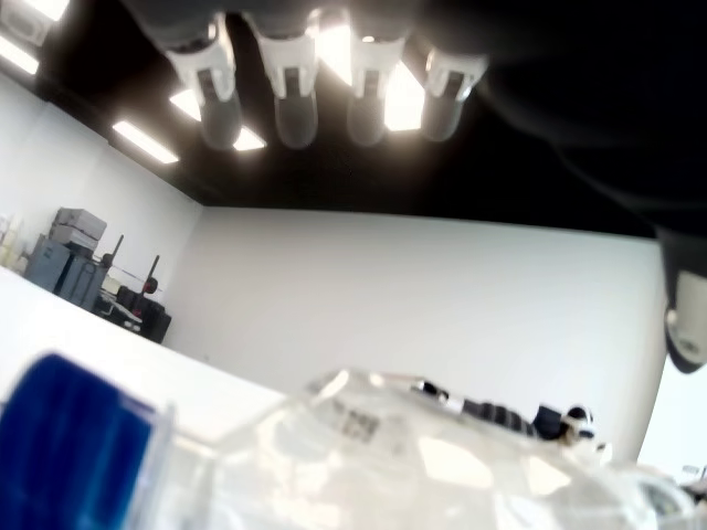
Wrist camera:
Find the distance between pixel <62, 322> and the camera.
around 47.6 centimetres
